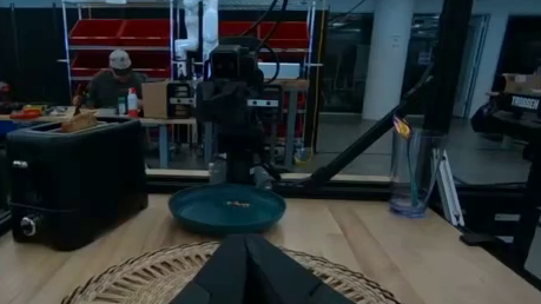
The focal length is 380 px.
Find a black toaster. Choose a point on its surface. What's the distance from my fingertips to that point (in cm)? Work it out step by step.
Where the fingertips would meet: pixel (250, 255), depth ≈ 11.0 cm
Black toaster: pixel (77, 169), depth ≈ 53.2 cm
Ahead = object depth - fingertip depth = 53.2 - 11.0 = 42.2 cm
Right of the fingertips ≈ -20.2 cm
Down from the fingertips ≈ -4.6 cm
Distance = √(ahead² + right² + down²) = √(42.2² + (-20.2)² + (-4.6)²) = 47.0 cm
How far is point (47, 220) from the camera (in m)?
0.53
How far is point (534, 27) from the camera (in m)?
4.66
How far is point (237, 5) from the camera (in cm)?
467.7
